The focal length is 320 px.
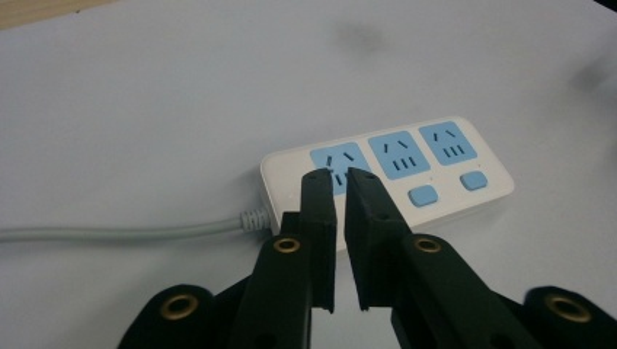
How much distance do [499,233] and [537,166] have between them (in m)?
0.086

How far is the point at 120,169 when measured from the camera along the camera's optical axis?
207mm

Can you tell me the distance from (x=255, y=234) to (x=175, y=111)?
0.116 meters

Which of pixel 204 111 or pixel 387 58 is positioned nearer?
pixel 204 111

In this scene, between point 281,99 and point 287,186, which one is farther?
point 281,99

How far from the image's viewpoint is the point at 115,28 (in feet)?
0.892

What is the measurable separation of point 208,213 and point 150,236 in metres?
0.036

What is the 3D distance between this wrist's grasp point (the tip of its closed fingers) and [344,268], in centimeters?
9.8

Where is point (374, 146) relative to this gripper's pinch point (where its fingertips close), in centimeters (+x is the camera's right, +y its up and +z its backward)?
(3.5, 2.7, -9.9)

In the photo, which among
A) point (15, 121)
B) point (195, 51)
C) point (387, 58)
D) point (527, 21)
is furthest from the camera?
point (527, 21)

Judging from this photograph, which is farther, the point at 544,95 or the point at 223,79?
the point at 544,95

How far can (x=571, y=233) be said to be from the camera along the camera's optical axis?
238 millimetres

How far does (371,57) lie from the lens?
308mm

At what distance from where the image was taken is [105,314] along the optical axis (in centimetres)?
16.4

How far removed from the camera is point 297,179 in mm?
190

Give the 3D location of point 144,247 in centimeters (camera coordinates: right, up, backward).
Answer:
(-9.6, -4.3, -18.4)

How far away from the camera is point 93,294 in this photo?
0.168 metres

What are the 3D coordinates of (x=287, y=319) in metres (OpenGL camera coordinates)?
(-0.003, -0.023, -0.051)

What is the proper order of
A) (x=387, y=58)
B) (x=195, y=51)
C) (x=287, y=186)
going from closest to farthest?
(x=287, y=186) → (x=195, y=51) → (x=387, y=58)

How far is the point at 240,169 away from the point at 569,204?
0.262m

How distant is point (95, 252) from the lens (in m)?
0.179

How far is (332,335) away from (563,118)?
0.308m

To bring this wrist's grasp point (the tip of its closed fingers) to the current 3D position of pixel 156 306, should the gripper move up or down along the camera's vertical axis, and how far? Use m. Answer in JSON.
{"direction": "down", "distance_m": 0.016}

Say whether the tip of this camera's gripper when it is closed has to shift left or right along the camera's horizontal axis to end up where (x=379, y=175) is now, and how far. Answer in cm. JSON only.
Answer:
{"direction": "right", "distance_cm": 3.5}

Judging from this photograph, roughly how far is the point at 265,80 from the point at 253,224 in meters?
0.139

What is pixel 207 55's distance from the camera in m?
0.272

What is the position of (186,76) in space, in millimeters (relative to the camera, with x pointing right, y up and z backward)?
(-99, 80, -257)
